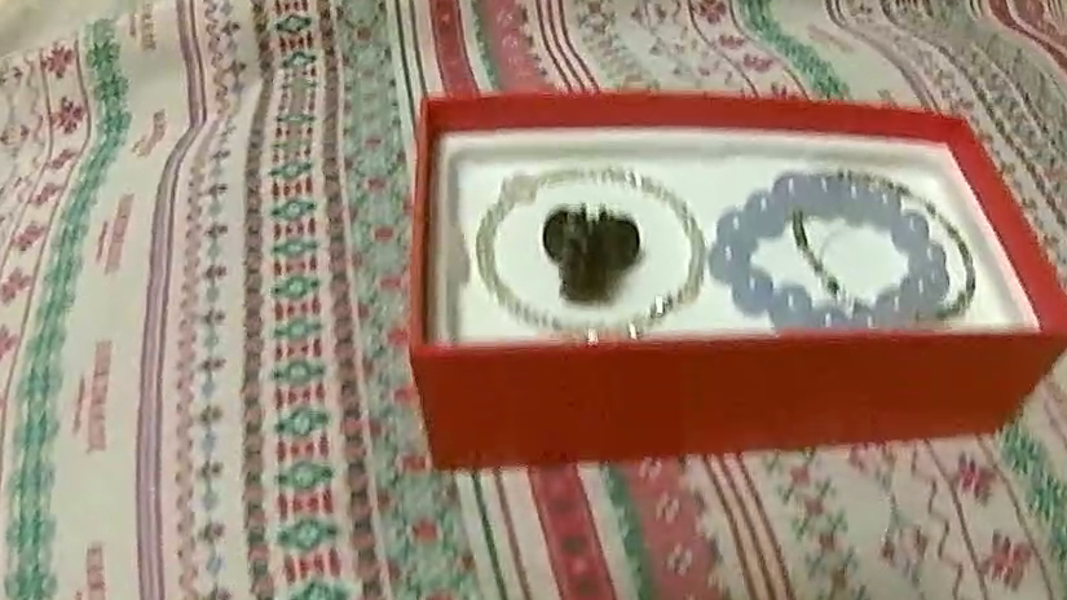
Suppose the right arm holds the red box at (719, 393) and the left arm holds the black hair clip, each across its width. Which arm has its fingers farther apart, left arm or right arm?

right arm

Standing equally far from each, which of the red box at (719, 393) or the black hair clip would call for the longer focal length to fill the shot?

the black hair clip

Would the test x > width / 2 evaluate to true for the red box at (719, 393)?

yes

Sweeping sideways from the photo's centre, which direction gets you to the red box at (719, 393) before you hit the edge, right or left?

right

